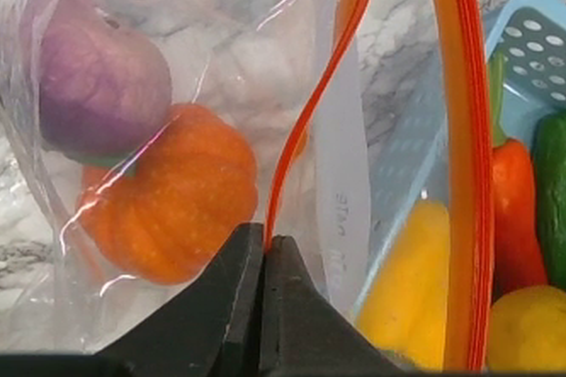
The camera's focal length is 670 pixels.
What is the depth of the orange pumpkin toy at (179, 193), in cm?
30.1
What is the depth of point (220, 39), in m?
0.360
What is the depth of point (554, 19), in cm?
31.5
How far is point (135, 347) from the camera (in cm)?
8.2
